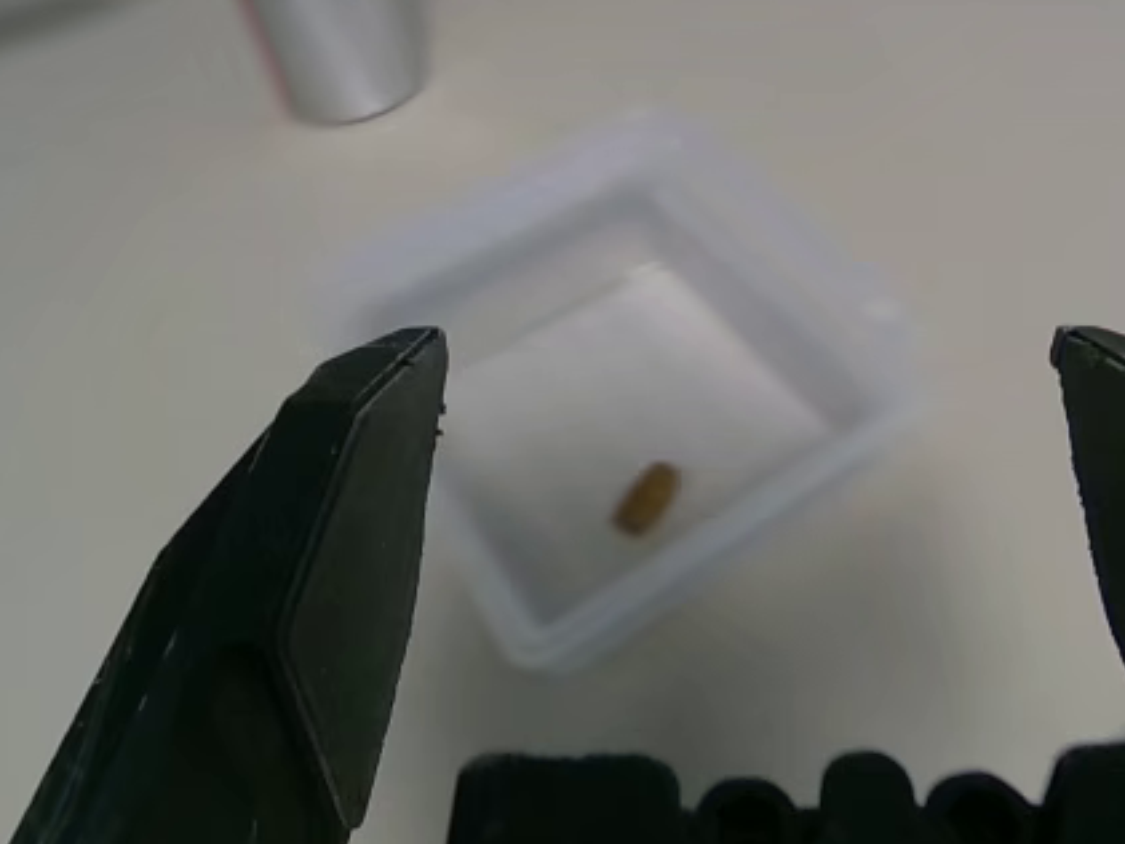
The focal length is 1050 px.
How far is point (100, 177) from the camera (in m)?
0.372
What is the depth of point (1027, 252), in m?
0.283
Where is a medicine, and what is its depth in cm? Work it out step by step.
Pixel: (648, 500)
Endpoints: (626, 532), (670, 465)
Apparent span = sqrt((670 - 626)^2 + (532 - 465)^2) = 80 px
True span ≈ 1.9 cm
Depth = focal length * true span / apparent span = 1050 * 1.9 / 80 = 24.9 cm
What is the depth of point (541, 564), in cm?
23.9
